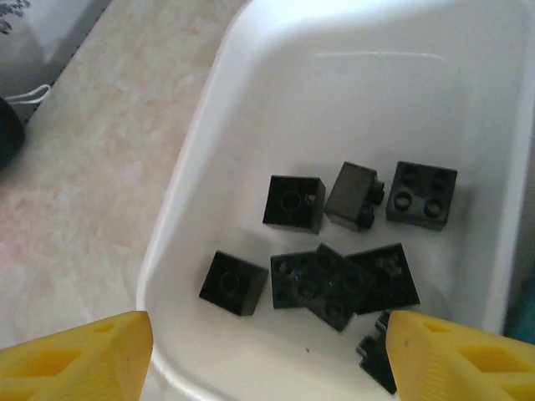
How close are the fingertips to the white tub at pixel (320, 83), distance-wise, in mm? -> approximately 197 millimeters
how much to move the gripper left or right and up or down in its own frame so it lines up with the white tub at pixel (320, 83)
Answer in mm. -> 39 millimeters to the right / 47 millimeters up
